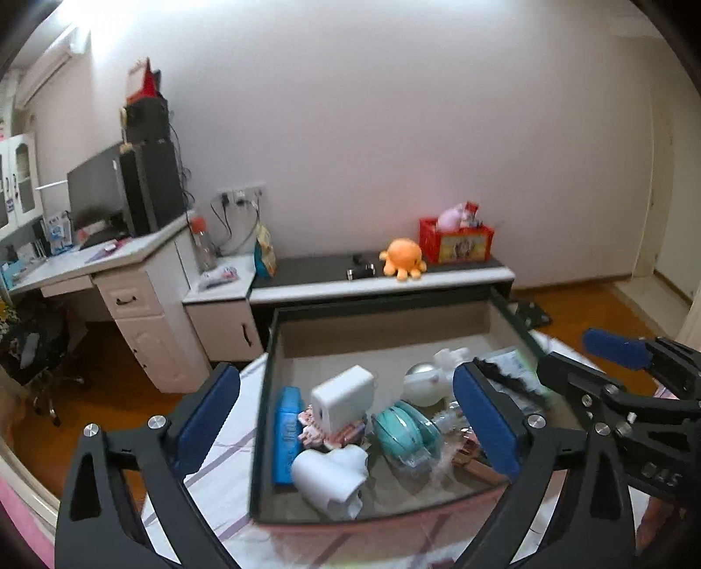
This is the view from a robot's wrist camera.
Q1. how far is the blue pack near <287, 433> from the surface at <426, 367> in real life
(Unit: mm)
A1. 137 mm

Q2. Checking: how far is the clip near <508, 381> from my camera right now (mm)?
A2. 204 mm

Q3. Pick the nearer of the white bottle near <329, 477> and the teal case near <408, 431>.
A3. The white bottle

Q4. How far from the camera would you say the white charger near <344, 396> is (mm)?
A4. 178 mm

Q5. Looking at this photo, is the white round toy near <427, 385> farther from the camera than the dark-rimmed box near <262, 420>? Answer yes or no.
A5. Yes

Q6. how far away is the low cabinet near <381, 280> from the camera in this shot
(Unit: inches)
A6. 42.0 in

